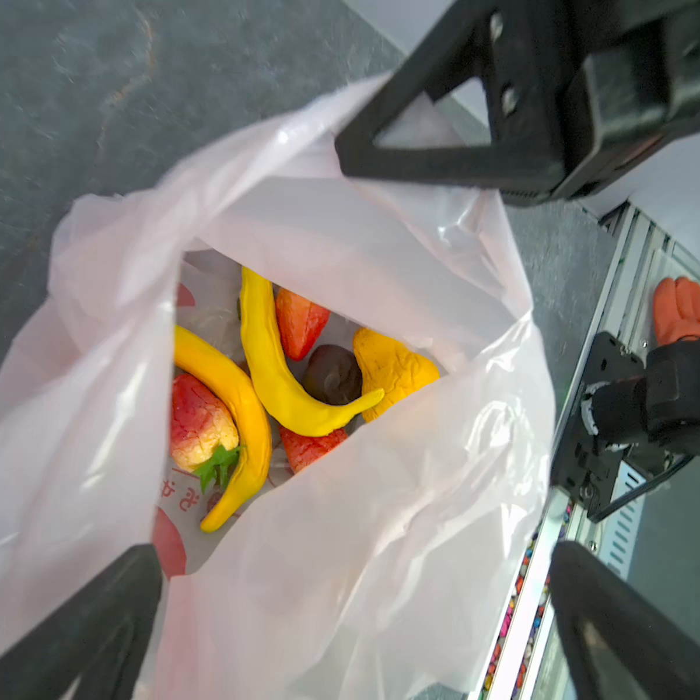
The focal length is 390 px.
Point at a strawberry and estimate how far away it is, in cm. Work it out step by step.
Position in the image: (303, 319)
Edges: (276, 317), (317, 338)
Size in the image = sqrt((317 - 276)^2 + (338 - 317)^2) = 46 px
Real size ≈ 4.0 cm
Depth = focal length * real size / size in the image = 390 * 4.0 / 46 = 33.9 cm
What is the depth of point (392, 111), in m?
0.133
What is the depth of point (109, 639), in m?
0.078
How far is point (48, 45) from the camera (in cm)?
37.0
